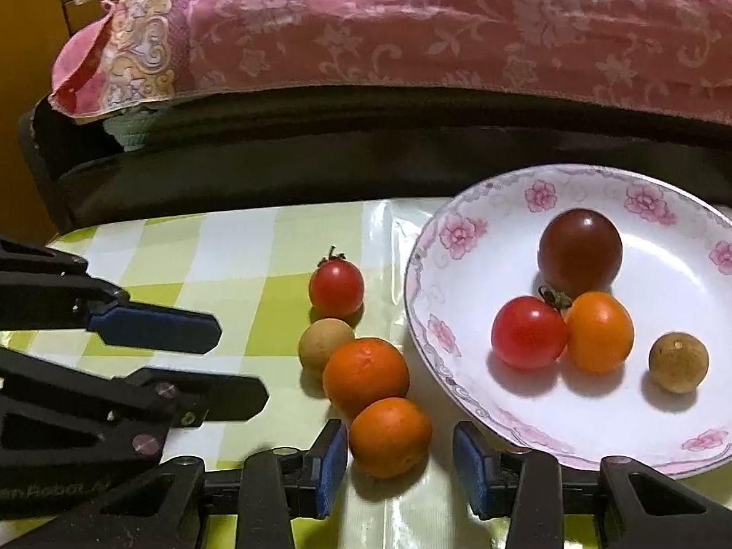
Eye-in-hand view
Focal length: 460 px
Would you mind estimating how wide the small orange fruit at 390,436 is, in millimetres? About 31 mm, judging by the image.
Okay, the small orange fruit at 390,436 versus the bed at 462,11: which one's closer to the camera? The small orange fruit, it seems.
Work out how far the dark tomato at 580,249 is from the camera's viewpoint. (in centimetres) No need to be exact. It's about 19 cm away.
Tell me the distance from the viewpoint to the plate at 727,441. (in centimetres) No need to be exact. The plate at 727,441 sits about 13 cm away.
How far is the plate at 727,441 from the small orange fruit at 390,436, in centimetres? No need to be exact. That's roughly 12 cm.
